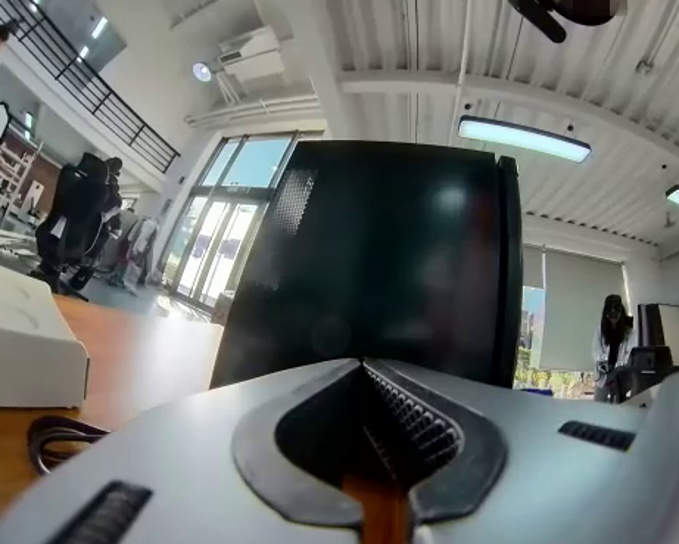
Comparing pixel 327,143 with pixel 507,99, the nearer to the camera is pixel 327,143.
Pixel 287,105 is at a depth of 4.4 m.
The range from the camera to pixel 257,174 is 4.9 m.
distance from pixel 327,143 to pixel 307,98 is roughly 5.2 m
